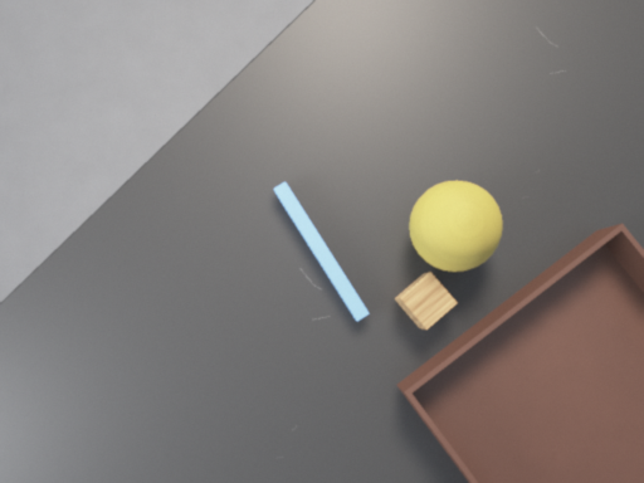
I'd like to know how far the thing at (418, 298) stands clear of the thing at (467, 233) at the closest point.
0.005 meters
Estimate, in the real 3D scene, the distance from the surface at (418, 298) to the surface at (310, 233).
0.095 meters
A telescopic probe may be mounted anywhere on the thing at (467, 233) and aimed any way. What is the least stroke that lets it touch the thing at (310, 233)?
0.056 meters
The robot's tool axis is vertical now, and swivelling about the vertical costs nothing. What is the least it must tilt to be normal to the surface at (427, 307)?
0°
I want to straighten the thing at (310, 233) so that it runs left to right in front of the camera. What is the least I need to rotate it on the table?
58°
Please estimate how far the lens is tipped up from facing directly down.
7°
